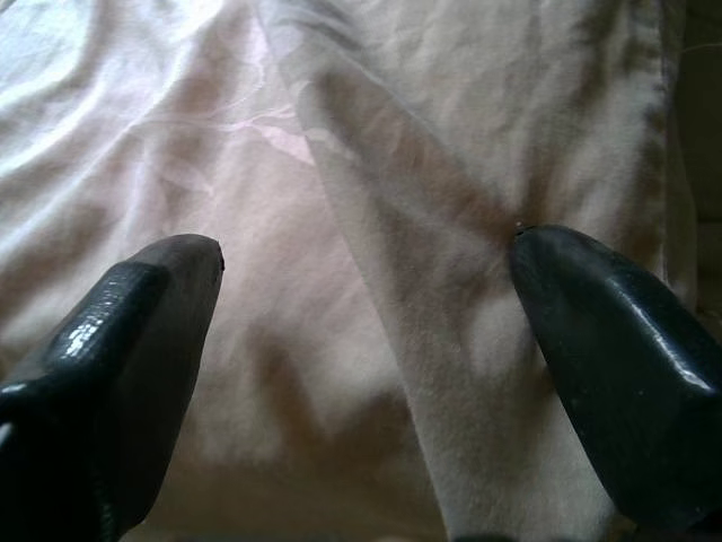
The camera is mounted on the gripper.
Query: Camera-to-spot at pixel (58, 276) range?
1. 1460 millimetres
2. 153 millimetres
3. 325 millimetres
4. 688 millimetres
Result: 2. 153 millimetres
Query: Tell me how far into the scene the spot at pixel (232, 296) sits, measured from the camera.
1. 69 millimetres
2. 123 millimetres
Result: 2. 123 millimetres
Query: is the spot at pixel (650, 309) nearer to camera compared to the spot at pixel (281, 453)
1. No
2. Yes
Result: 2. Yes
Query: Please estimate how far the spot at pixel (651, 194) lies from the spot at pixel (650, 309).
1. 115 millimetres
2. 207 millimetres
3. 35 millimetres
4. 64 millimetres
Result: 4. 64 millimetres
Query: i need the depth for the spot at pixel (607, 364)
1. 246 millimetres
2. 106 millimetres
3. 70 millimetres
4. 161 millimetres
Result: 3. 70 millimetres
Query: What is the direct line distance between the spot at pixel (281, 453) and the spot at pixel (607, 364)?
1. 38 millimetres
2. 75 millimetres
Result: 2. 75 millimetres
